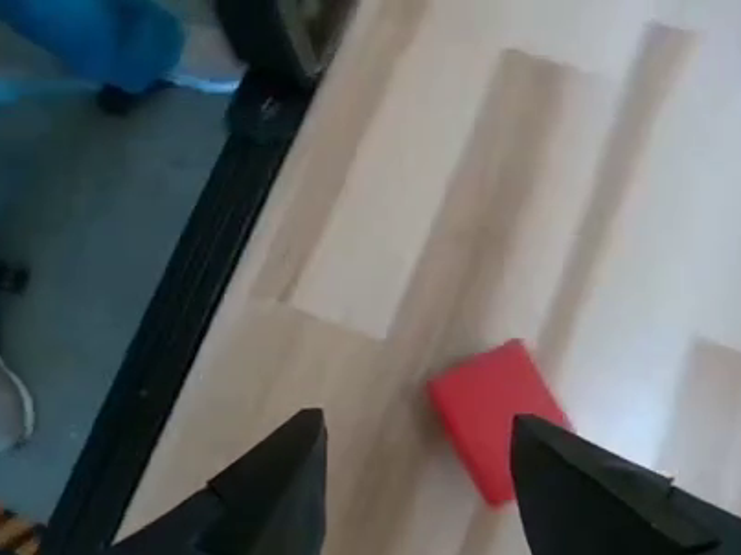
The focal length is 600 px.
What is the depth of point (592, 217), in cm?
18.9
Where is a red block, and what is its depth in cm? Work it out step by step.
Position in the image: (490, 388)
Opposite edges: (457, 448), (551, 394)
Span in pixels = √((551 − 457)² + (448 − 394)²) = 108 px
Actual span ≈ 3.0 cm
Distance = focal length × actual span ÷ span in pixels = 600 × 3.0 ÷ 108 = 16.7 cm
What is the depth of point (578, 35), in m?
0.20
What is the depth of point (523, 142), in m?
0.20
